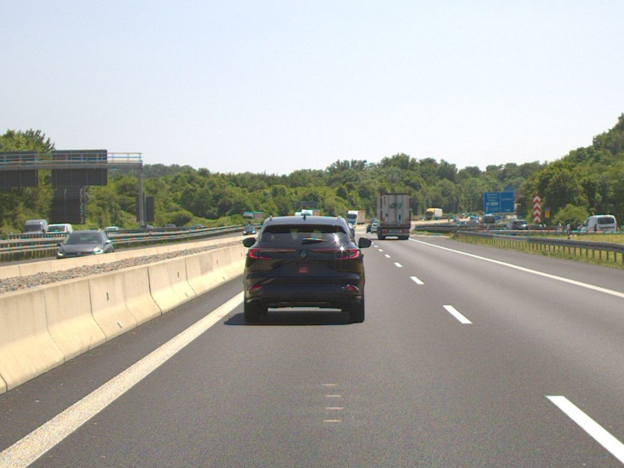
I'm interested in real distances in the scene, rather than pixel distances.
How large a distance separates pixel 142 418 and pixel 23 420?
35.8 inches

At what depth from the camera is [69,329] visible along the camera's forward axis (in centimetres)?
2065

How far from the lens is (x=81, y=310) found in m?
21.7

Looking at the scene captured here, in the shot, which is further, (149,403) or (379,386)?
(379,386)

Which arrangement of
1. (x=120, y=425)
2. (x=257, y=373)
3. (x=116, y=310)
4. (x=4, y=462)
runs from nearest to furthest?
1. (x=4, y=462)
2. (x=120, y=425)
3. (x=257, y=373)
4. (x=116, y=310)

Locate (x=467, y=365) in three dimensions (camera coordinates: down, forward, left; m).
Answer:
(1.34, 19.55, -1.60)

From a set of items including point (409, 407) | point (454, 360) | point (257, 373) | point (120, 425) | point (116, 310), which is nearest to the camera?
point (120, 425)

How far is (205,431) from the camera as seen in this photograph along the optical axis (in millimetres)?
13661

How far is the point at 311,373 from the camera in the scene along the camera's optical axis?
1871 cm

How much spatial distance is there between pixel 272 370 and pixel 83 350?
255cm

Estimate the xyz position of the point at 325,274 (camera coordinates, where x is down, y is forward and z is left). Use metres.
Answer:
(0.56, 26.66, -0.18)

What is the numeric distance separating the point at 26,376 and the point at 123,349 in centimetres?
494

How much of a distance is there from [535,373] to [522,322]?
9.16 m

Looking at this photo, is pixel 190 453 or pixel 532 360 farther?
pixel 532 360

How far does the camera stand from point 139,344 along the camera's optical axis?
23.2 meters

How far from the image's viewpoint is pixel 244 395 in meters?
16.5

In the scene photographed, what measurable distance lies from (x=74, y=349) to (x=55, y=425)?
20.3 ft

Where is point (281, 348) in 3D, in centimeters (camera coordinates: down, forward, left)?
(134, 2252, 35)

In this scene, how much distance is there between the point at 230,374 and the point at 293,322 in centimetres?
939

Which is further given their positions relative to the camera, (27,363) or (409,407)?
(27,363)

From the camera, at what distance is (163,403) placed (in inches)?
623

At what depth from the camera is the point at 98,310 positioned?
23.1 meters

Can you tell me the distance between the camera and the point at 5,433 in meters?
13.5
